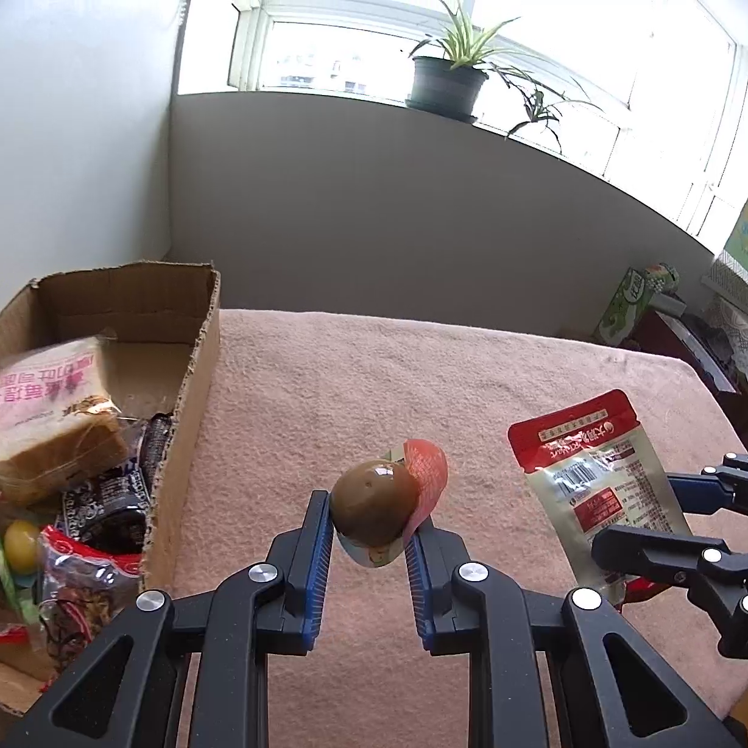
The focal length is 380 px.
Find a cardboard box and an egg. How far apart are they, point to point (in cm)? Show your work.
Cardboard box: pixel (162, 309), depth ≈ 23.8 cm
Egg: pixel (373, 501), depth ≈ 10.6 cm
Offset across the image ≈ 17.9 cm
Depth offset = 23.8 - 10.6 = 13.2 cm
Total distance = √(offset across the image² + depth offset²) = √(17.9² + 13.2²) = 22.2 cm
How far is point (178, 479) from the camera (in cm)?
15.1
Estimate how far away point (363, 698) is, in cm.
12.6
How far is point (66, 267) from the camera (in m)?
0.296
